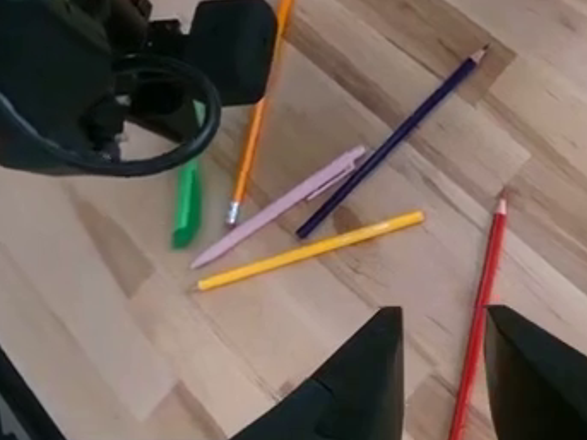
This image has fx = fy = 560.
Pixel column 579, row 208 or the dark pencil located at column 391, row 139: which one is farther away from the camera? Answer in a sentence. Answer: Comparing the dark pencil located at column 391, row 139 and pixel column 579, row 208, the more distant object is the dark pencil located at column 391, row 139.
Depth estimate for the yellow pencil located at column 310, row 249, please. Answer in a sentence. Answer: From the look of it, the yellow pencil located at column 310, row 249 is 36.5 centimetres from the camera.
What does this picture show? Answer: Several coloured pencils, a light purple pen and a green object lie on a wood-patterned surface, with black gripper parts at the edges.
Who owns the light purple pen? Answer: The photo can't show who owns it.
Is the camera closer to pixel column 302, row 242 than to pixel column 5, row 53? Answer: No.
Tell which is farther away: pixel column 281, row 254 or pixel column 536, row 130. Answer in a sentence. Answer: As for pixel column 281, row 254 and pixel column 536, row 130, the farther away is pixel column 281, row 254.
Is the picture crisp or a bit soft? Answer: A bit soft
